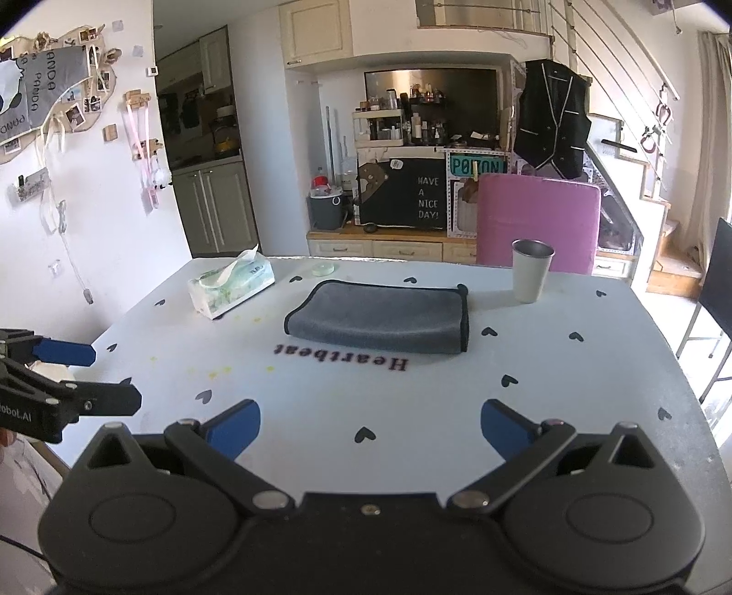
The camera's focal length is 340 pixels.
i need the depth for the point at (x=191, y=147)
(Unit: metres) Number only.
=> 2.56
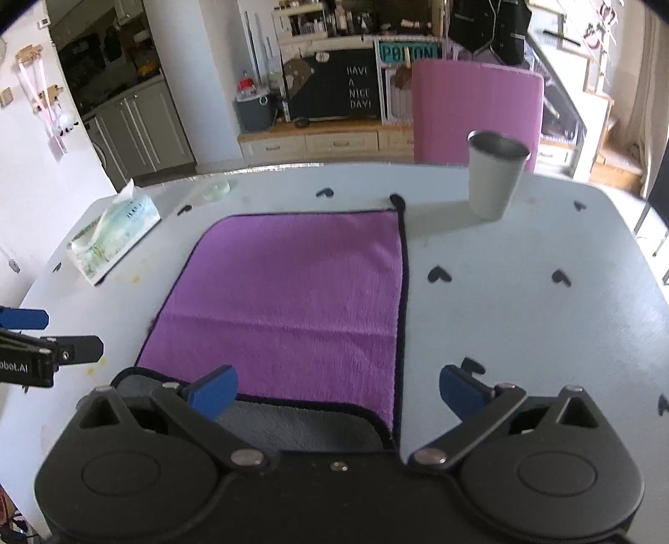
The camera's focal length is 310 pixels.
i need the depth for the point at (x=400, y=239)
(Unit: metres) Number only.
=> 0.37
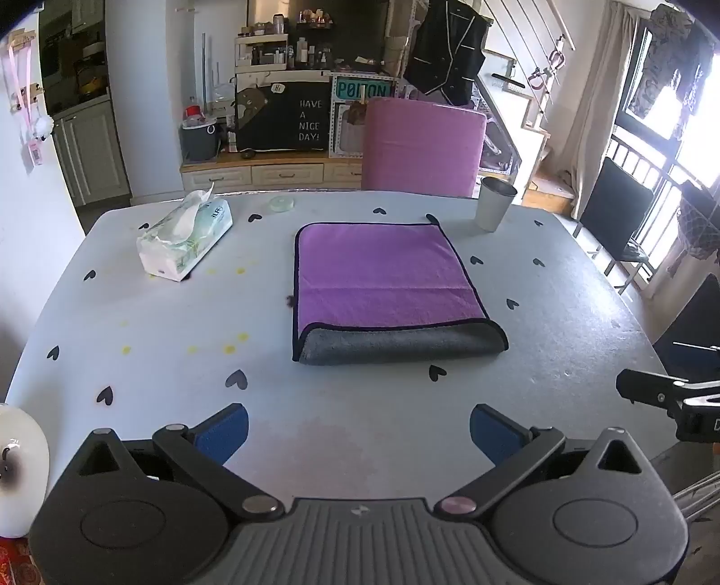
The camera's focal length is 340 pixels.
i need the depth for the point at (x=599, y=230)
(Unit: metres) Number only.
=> 1.50
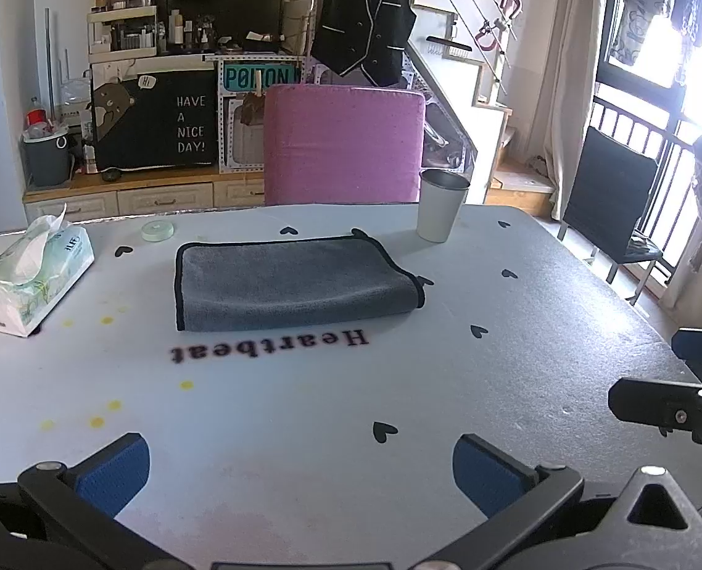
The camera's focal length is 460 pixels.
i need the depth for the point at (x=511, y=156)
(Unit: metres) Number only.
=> 3.14
